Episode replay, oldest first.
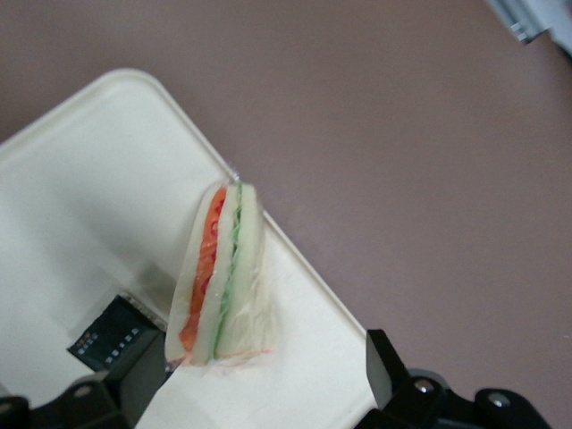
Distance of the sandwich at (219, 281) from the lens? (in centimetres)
27.4cm

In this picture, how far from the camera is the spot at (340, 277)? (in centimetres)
32.6cm

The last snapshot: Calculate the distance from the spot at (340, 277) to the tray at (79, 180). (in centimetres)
24.5cm

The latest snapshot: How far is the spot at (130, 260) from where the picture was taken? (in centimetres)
29.4cm

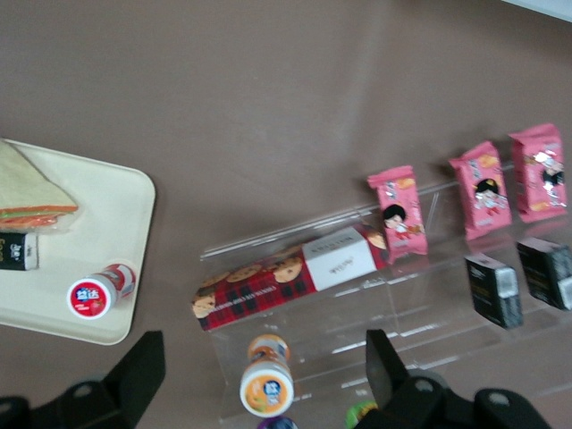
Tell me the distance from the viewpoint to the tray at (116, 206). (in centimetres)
49.6cm

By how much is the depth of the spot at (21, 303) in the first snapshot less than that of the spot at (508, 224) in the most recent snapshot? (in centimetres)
17.5cm

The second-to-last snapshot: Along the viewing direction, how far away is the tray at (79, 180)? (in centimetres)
29.0cm

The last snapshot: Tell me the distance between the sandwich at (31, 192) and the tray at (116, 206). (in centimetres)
12.3cm

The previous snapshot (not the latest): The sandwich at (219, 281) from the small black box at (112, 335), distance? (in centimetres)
9.1cm

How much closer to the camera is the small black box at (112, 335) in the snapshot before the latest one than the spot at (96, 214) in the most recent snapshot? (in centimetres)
23.4cm

